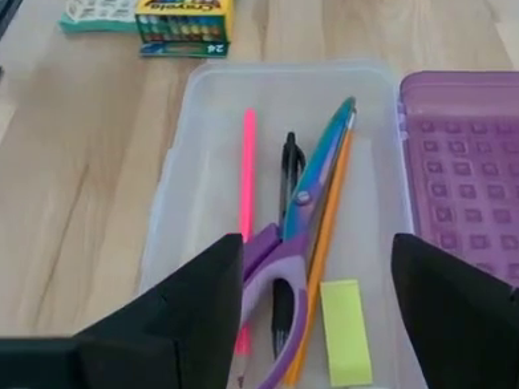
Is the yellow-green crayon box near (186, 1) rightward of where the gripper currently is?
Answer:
Nope.
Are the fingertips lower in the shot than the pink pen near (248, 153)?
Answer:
Yep.
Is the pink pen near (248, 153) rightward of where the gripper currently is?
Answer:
Nope.
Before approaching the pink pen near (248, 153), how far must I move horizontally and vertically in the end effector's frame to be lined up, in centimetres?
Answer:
Left 2.8 cm, down 2.9 cm.
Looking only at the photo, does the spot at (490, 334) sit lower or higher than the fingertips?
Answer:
Lower.
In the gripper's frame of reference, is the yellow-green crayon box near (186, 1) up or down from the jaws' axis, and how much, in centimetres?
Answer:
Up 6.5 cm.
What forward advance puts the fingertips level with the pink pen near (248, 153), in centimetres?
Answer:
17.1 cm.
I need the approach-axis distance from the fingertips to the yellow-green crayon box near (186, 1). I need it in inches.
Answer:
10.7 in.
